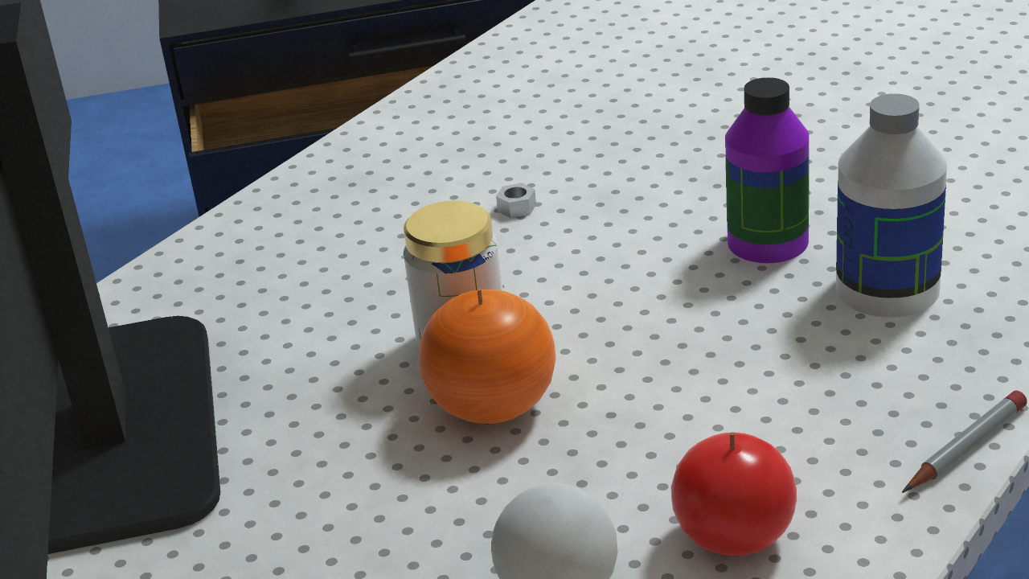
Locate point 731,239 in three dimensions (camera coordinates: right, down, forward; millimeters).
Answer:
(151, -35, 1170)

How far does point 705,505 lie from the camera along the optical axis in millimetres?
883

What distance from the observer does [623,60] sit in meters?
1.449

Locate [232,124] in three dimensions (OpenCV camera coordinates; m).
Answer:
(-0.421, -0.247, 2.505)

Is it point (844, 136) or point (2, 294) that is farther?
point (844, 136)

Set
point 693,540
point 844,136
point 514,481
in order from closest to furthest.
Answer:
point 693,540 → point 514,481 → point 844,136

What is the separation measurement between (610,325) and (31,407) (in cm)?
39.3

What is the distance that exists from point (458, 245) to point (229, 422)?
184 mm

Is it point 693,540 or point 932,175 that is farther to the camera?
point 932,175

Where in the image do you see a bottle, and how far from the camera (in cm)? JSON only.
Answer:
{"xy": [767, 176], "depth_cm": 112.1}

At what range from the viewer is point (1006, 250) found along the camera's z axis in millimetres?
1145

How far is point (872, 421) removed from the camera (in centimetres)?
100.2

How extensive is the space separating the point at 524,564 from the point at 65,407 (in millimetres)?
369

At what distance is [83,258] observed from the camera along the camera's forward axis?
0.996m

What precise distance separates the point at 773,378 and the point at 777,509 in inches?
6.91

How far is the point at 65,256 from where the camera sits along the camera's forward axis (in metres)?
0.960

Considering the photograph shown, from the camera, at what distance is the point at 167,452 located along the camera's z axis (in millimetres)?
1022

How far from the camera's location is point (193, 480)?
3.270 feet
